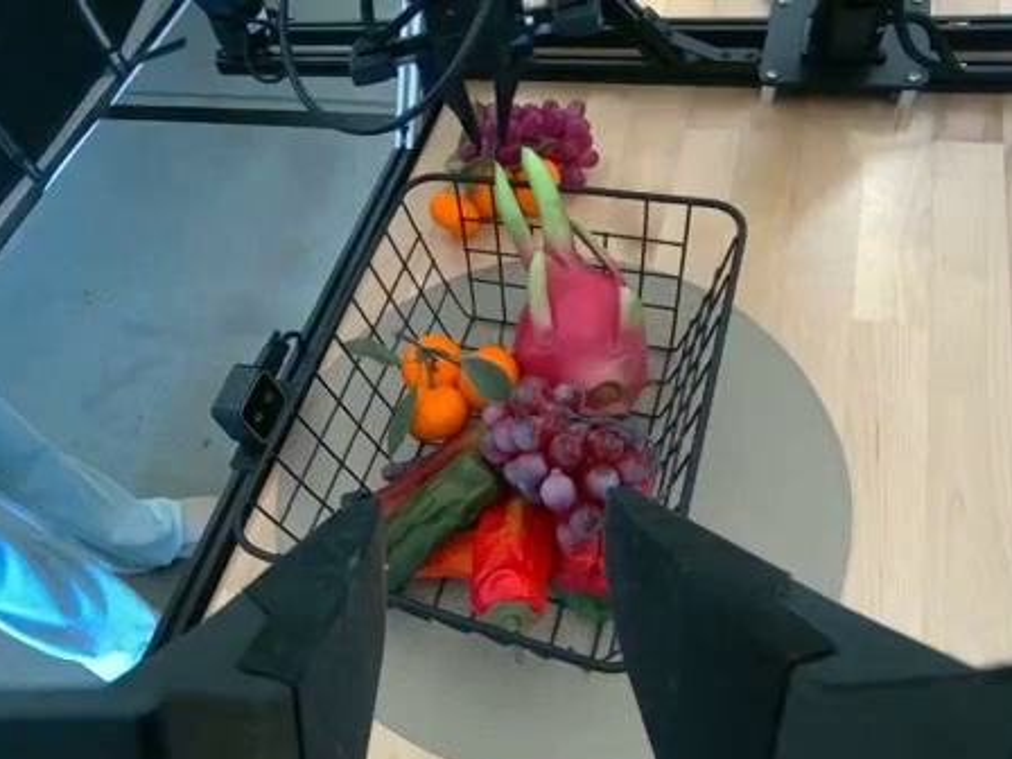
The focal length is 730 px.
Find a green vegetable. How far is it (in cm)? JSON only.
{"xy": [448, 507], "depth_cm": 42.3}
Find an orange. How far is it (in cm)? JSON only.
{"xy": [493, 353], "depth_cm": 47.6}
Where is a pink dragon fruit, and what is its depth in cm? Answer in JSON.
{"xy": [583, 349], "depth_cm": 44.0}
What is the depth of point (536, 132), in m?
0.618
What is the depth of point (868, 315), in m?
0.511
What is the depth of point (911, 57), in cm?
59.8
